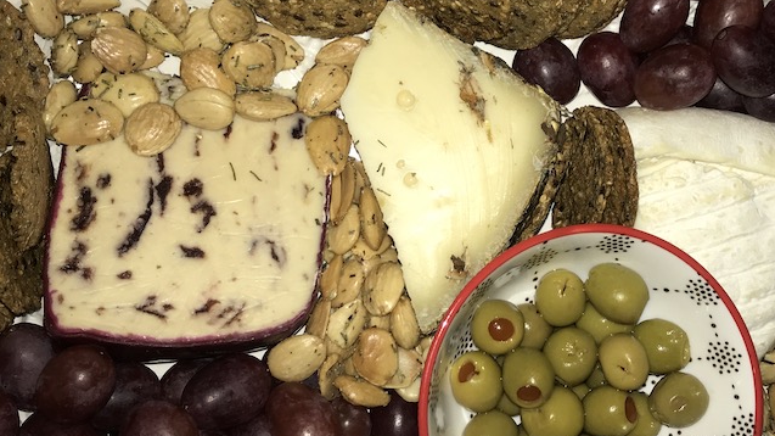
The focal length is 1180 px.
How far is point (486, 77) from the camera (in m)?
0.405
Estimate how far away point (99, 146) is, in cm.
40.9
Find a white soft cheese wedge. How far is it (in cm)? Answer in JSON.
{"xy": [444, 151], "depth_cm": 39.6}
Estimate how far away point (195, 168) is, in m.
0.413
